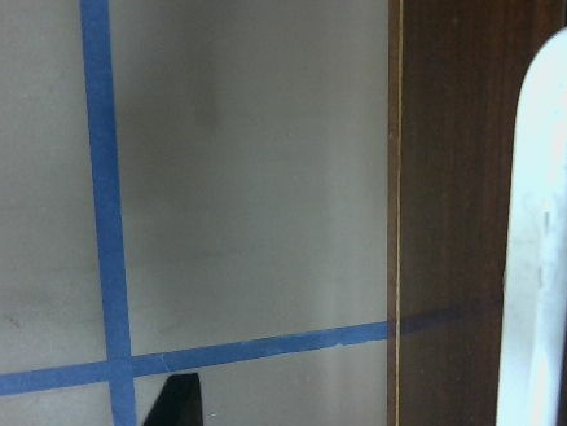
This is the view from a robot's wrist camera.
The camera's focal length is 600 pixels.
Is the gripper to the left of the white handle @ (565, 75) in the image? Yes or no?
Yes.
